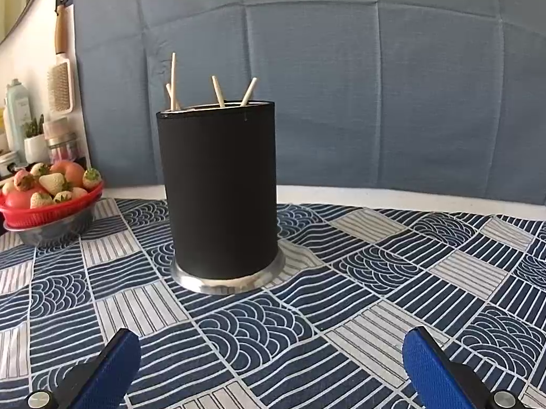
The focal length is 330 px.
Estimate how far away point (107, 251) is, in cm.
37.3
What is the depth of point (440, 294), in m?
0.272
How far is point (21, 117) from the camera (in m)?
0.565
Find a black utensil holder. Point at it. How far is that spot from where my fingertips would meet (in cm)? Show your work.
Where the fingertips would meet: pixel (270, 329), depth ≈ 12.9 cm
Black utensil holder: pixel (220, 194), depth ≈ 26.1 cm
Ahead = object depth − fingertip depth = 26.1 − 12.9 = 13.2 cm
Right of the fingertips ≈ -3.9 cm
Down from the fingertips ≈ -7.3 cm
Straight-line distance = √(ahead² + right² + down²) = √(13.2² + (-3.9)² + (-7.3)²) = 15.6 cm
